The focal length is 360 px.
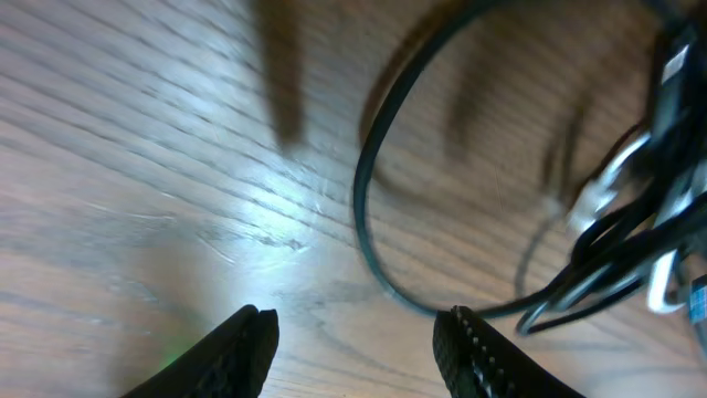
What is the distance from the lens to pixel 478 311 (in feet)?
0.580

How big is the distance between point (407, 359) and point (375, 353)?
20mm

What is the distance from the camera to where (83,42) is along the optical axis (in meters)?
0.091

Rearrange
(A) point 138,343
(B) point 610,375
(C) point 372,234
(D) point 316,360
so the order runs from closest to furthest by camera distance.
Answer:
(C) point 372,234 → (A) point 138,343 → (D) point 316,360 → (B) point 610,375

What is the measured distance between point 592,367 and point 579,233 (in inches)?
5.11

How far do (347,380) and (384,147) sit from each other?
0.491ft

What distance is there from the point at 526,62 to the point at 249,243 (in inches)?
4.40

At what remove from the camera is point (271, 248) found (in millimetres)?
139

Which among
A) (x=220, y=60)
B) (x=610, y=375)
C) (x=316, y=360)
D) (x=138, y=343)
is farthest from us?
(x=610, y=375)

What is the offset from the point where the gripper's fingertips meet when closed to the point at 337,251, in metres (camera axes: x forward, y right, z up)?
(0.048, -0.007, 0.013)

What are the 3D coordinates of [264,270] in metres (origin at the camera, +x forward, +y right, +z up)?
(0.145, -0.037, -0.029)

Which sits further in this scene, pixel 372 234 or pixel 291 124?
pixel 372 234

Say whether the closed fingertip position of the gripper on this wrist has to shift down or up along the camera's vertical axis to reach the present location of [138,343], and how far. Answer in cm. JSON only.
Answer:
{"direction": "down", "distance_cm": 3.4}

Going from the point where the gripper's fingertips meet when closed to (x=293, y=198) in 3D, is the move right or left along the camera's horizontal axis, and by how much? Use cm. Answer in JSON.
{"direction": "left", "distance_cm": 2.1}

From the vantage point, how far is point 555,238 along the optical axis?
15.1 centimetres

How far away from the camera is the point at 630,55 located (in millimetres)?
107

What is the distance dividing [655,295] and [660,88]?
0.121 metres

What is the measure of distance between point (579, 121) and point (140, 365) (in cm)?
21.9

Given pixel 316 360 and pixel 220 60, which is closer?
pixel 220 60

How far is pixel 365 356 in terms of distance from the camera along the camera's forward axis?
0.627 ft

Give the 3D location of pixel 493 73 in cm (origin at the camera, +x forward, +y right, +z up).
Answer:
(10.6, 4.1, 3.7)

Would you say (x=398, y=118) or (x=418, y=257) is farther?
(x=418, y=257)

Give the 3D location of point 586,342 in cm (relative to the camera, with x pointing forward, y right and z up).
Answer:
(20.5, 13.3, -8.3)

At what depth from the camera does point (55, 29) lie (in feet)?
0.290

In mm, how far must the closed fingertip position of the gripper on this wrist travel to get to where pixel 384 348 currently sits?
105

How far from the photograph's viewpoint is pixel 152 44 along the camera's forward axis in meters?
0.093

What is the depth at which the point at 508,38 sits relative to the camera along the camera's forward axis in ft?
0.329
